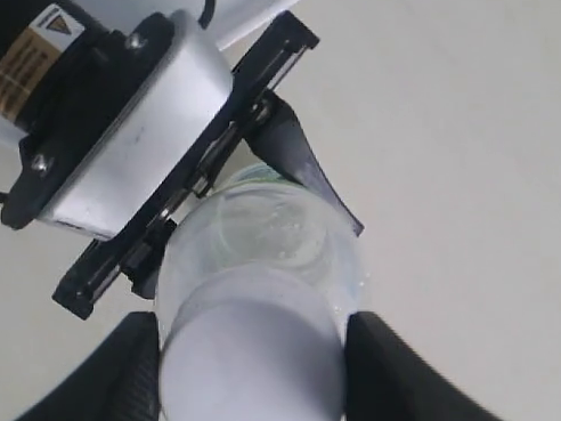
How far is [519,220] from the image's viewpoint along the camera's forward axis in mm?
366

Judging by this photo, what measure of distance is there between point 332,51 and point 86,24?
0.570ft

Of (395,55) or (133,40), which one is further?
(395,55)

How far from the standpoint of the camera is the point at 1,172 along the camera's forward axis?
12.93 inches

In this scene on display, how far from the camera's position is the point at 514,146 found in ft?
1.205

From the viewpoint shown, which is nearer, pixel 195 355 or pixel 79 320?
pixel 195 355

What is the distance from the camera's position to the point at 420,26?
0.362 m

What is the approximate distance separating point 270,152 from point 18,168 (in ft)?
0.583

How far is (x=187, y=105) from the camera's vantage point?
0.163m

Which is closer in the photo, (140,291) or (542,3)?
(140,291)

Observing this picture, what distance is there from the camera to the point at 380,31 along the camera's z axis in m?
0.358

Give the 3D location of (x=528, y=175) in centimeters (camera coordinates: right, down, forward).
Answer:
(15.6, -2.3, 36.8)

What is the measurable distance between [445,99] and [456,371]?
16.9 centimetres

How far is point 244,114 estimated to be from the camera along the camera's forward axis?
0.779 ft

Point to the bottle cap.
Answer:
[251,395]

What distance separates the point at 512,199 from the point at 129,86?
0.281 m

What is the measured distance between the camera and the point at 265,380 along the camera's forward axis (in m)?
0.091

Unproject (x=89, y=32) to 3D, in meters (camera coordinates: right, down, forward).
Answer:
(-0.076, -0.071, 0.220)
